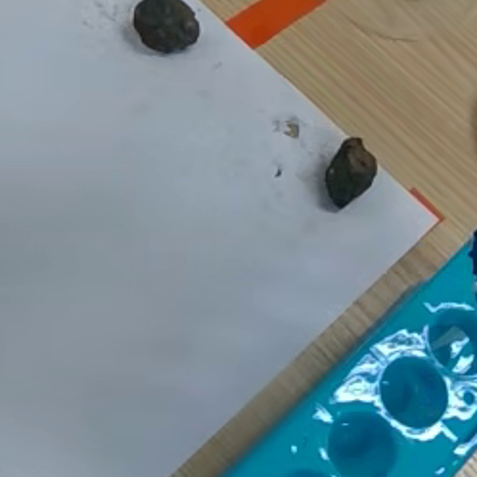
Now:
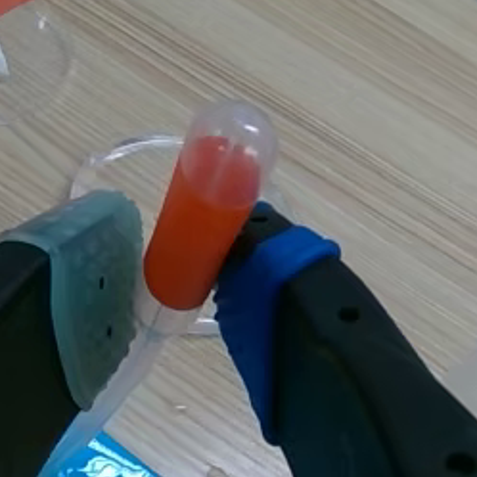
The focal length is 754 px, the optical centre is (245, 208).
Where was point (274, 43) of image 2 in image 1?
out of view
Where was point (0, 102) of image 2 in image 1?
[425, 18]
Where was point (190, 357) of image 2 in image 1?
out of view
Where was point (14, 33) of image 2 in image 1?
out of view
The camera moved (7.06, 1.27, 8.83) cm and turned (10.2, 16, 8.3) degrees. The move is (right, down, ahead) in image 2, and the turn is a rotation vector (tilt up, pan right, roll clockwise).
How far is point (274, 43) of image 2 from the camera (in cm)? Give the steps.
In image 1: out of view, so can't triangulate
Depth ~ 38.7 cm
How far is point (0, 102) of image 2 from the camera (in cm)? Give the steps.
In image 1: (425, 18)
Lens distortion: small
Without the rotation = (425, 18) rotated by (-10.2, -16, -8.3) degrees = (191, 151)
Shift in x = 191 - 0 = 191 px
Pixels from centre = 191 - 245 = -54 px
Depth = (focal length * move right - pixels from centre * move ahead) / shift = (754 * 7.06 - (-54) * 8.83) / 191 = (5323.24 - (-476.82)) / 191 = 5800.06 / 191 = 30.4 cm
